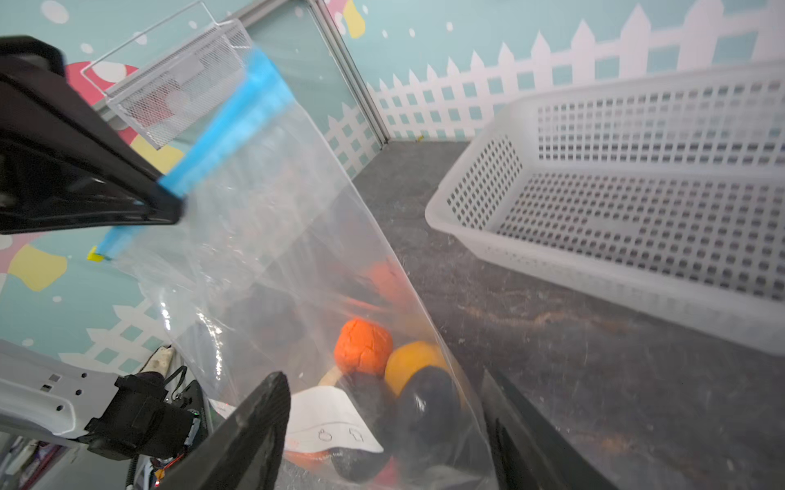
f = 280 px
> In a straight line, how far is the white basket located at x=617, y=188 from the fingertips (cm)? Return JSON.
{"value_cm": 42.6}
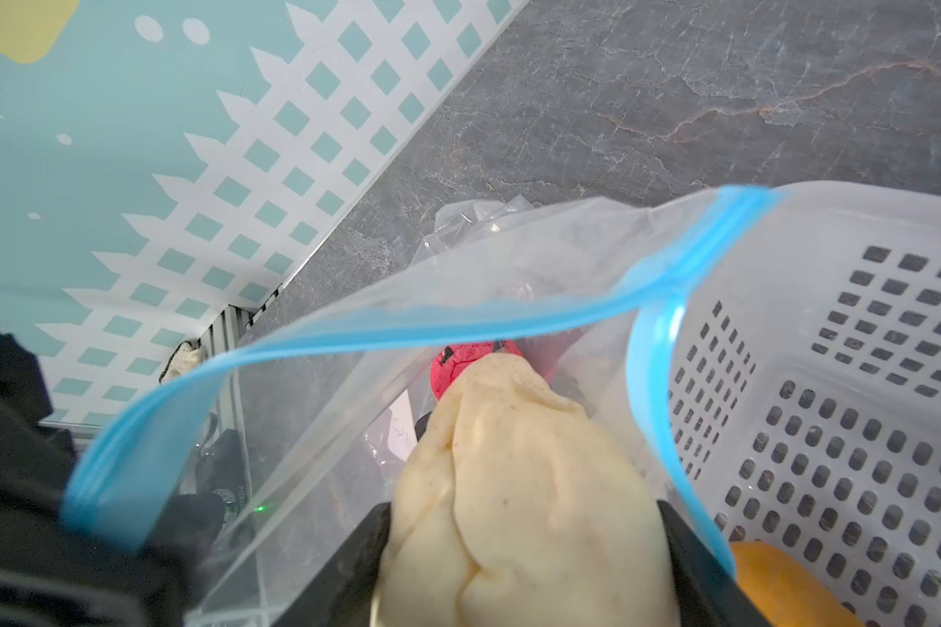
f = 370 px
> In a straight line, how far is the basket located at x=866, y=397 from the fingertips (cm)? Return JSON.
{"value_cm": 20.4}
